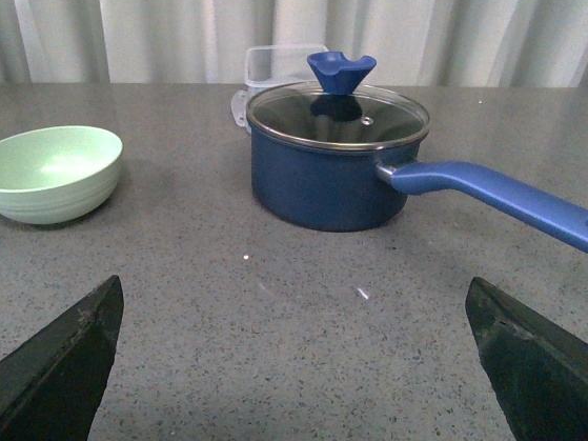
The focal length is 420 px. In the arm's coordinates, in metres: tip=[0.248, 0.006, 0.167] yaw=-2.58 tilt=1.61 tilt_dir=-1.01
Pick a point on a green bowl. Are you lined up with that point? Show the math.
Green bowl: at (45, 173)
Where the gripper would land if it went straight down: below the picture
Error right in the picture ≈ -0.230 m
Error up in the picture ≈ 0.323 m
Picture right, in the arm's axes = (cos(yaw), sin(yaw)) = (cos(-2.58), sin(-2.58)) = (-0.846, -0.533)
Picture up, in the arm's axes = (-sin(yaw), cos(yaw)) = (0.533, -0.846)
Move = error right * picture right + error up * picture up = -0.230 * (-0.846, -0.533) + 0.323 * (0.533, -0.846) = (0.367, -0.151) m
Target = tip + move = (0.248, 0.006) + (0.367, -0.151) = (0.615, -0.145) m
Distance to move = sqrt(0.367^2 + (-0.151)^2) = 0.397 m
Lined up (within 0.02 m)? 0.397 >= 0.02, so no
